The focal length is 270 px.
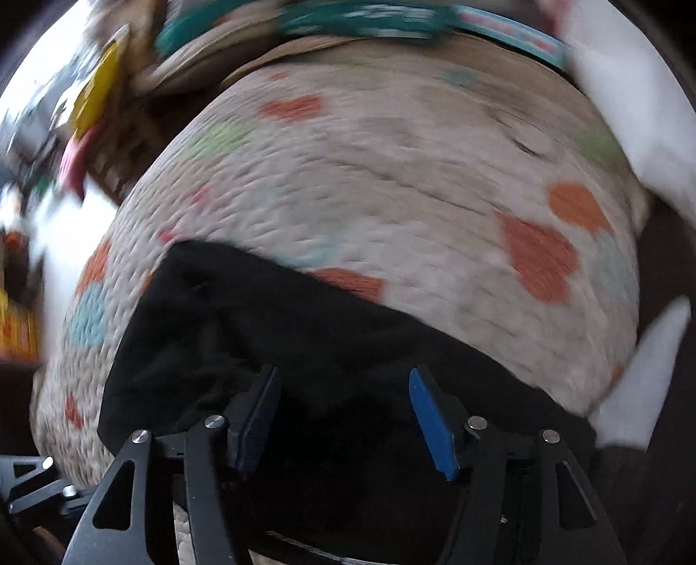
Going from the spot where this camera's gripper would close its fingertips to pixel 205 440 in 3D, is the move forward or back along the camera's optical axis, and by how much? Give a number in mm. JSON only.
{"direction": "back", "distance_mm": 64}

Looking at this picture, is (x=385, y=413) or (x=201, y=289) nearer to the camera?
(x=385, y=413)

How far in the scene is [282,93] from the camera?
282 millimetres

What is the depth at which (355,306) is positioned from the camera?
0.172 metres

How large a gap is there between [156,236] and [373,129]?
25.5 cm

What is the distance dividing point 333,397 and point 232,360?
0.069 metres

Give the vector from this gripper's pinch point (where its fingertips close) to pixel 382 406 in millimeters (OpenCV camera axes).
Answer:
(22, 27, 21)

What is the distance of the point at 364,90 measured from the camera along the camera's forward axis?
0.273 meters

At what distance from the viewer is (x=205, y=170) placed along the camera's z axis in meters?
0.243

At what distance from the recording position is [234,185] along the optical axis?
234mm

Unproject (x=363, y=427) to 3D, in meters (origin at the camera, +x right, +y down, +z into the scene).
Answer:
(0.011, 0.076, 0.147)

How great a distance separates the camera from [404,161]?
22.8cm

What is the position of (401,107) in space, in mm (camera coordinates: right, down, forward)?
(69, -232, 256)

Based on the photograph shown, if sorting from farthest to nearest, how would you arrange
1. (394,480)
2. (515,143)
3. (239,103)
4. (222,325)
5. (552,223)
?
(239,103), (515,143), (552,223), (222,325), (394,480)

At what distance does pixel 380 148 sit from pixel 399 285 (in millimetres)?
146

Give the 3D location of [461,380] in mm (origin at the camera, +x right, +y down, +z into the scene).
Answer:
(74, 51, 154)

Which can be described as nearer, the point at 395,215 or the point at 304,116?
the point at 395,215

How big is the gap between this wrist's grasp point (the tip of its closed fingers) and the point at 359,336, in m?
0.039

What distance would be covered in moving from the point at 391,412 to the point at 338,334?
58 mm

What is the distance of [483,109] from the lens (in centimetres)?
24.9

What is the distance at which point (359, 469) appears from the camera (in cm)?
13.8

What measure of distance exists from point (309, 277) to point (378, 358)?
0.229ft

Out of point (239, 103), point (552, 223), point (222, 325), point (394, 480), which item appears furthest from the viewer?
point (239, 103)

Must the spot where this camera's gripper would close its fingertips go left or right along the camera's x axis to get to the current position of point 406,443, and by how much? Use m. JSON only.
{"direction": "right", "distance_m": 0.036}

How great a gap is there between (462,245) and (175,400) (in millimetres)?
245

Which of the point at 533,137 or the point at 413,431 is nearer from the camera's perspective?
the point at 413,431

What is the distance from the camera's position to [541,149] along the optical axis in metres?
0.223
